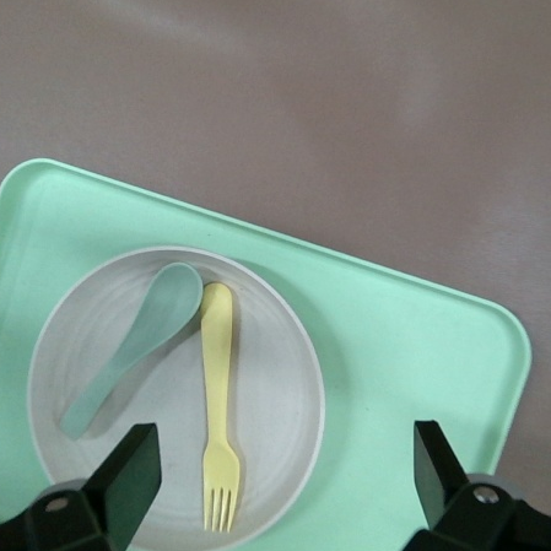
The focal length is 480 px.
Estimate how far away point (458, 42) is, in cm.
31.7
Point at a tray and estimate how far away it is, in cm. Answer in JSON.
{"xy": [411, 349], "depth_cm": 31.3}
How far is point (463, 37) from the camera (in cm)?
31.6
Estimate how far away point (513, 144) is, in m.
0.311
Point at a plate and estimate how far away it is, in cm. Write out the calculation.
Pixel: (275, 410)
Opposite edges: (57, 304), (301, 490)
Span in the image = √((301 − 57)² + (490 − 304)²) = 307 px
Real span ≈ 20.0 cm
Distance from the camera = focal length × real span / span in the image = 480 × 20.0 / 307 = 31.3 cm
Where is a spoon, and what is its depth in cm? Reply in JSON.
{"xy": [172, 300], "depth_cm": 31.6}
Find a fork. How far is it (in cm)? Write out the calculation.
Pixel: (221, 462)
Opposite edges: (218, 284), (222, 530)
Span in the image = √((222 − 218)² + (530 − 284)²) = 246 px
Real span ≈ 16.3 cm
Distance from the camera = focal length × real span / span in the image = 480 × 16.3 / 246 = 31.8 cm
